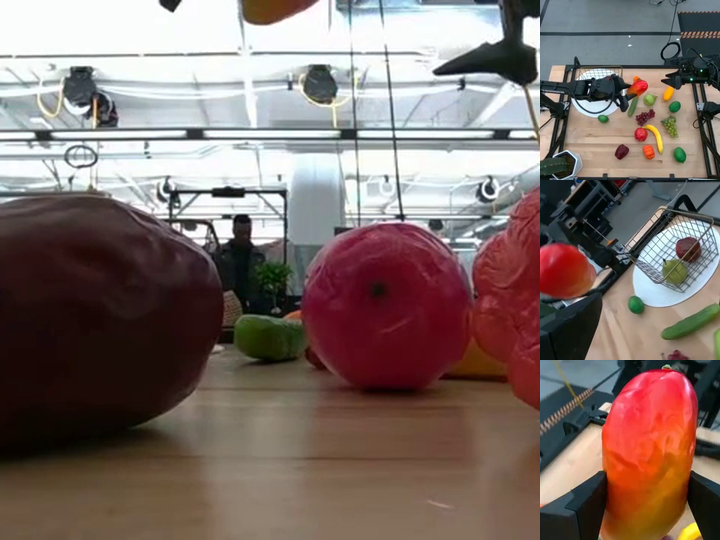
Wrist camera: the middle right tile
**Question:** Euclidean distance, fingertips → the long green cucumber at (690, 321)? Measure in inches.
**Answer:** That's about 12.6 inches.

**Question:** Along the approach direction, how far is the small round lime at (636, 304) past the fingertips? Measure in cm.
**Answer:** About 36.8 centimeters, forward only.

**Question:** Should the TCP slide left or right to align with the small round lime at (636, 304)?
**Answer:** That's left.

